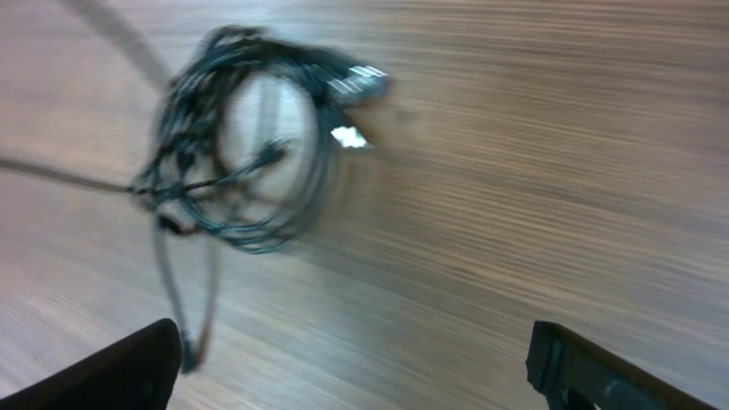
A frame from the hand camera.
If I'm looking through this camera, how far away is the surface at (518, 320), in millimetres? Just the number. 179
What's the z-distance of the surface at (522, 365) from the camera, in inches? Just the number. 7.1
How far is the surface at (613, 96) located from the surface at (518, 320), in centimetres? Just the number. 11.0
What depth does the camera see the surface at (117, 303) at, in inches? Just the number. 11.8
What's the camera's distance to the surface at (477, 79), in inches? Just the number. 6.9
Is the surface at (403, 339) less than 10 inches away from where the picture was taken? Yep
